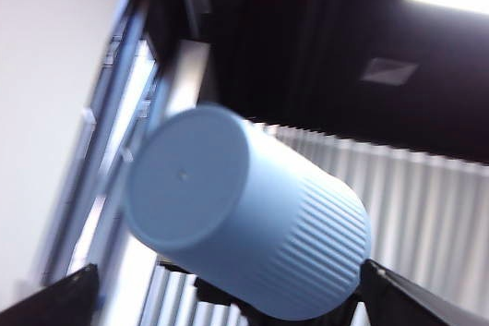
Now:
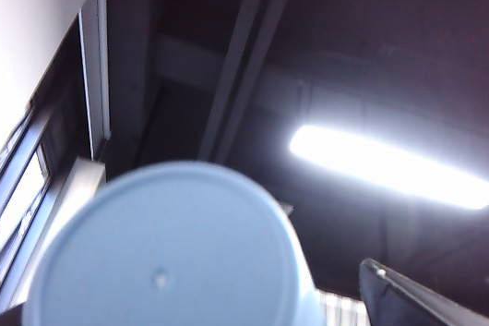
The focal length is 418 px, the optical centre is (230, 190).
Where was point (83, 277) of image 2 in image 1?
moved
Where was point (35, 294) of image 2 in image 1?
moved
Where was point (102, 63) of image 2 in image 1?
out of view
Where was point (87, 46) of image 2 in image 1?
out of view
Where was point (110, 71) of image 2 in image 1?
out of view
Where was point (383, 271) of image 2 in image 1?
on the gripper
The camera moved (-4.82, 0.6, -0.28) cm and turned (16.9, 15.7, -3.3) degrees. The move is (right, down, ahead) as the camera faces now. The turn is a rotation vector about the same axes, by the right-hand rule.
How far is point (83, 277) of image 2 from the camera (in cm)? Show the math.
In image 1: it moved, so can't triangulate
Depth by eye ≈ 8.1 cm
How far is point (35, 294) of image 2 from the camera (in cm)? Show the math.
In image 1: it moved, so can't triangulate
Depth by eye ≈ 8.0 cm
